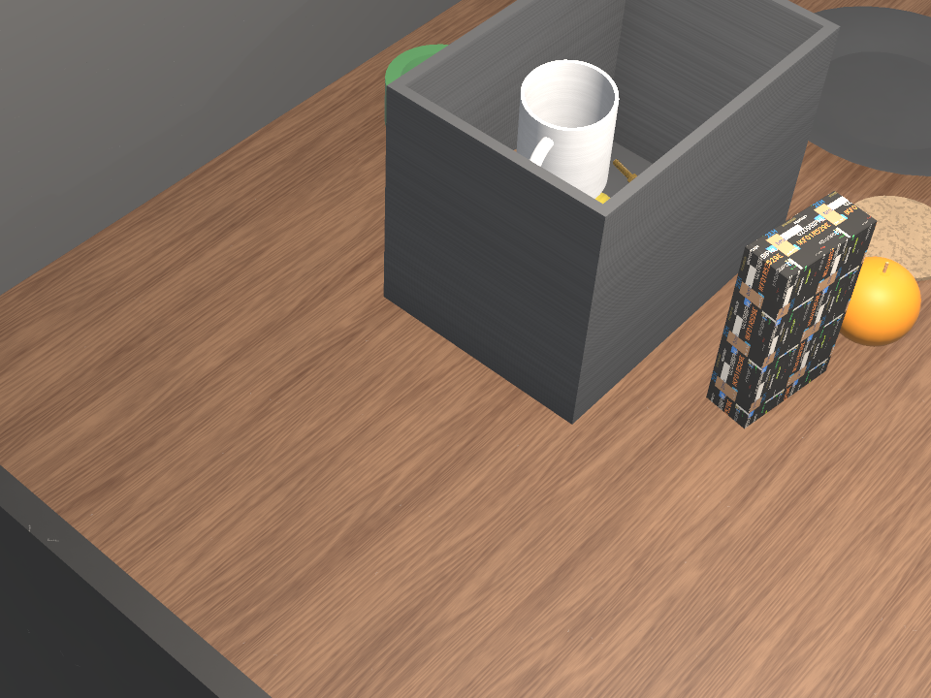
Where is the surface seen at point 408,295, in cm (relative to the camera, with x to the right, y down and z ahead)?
(-4.6, -4.4, 124.0)

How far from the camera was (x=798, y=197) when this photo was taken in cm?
137.7

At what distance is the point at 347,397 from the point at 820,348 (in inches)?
14.67

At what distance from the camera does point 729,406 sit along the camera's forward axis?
3.907ft

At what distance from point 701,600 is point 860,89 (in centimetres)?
62.5

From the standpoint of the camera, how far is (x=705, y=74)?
129.0cm

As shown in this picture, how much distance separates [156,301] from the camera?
125.1 centimetres

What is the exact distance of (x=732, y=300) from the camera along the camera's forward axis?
3.694 ft

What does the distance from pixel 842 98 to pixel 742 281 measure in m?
0.442

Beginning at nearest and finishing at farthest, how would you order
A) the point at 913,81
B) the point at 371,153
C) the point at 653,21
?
1. the point at 653,21
2. the point at 371,153
3. the point at 913,81

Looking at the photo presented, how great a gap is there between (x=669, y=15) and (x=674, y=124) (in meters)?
0.107

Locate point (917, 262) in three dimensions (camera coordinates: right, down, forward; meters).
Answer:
(0.392, -0.075, 1.322)

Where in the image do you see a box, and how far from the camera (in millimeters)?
[788, 307], 1100 millimeters

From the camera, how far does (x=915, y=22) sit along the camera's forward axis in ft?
5.046

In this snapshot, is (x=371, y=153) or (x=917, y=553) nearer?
(x=917, y=553)

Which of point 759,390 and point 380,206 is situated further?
point 380,206

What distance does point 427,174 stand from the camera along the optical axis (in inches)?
44.52

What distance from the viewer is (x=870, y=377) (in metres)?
1.234
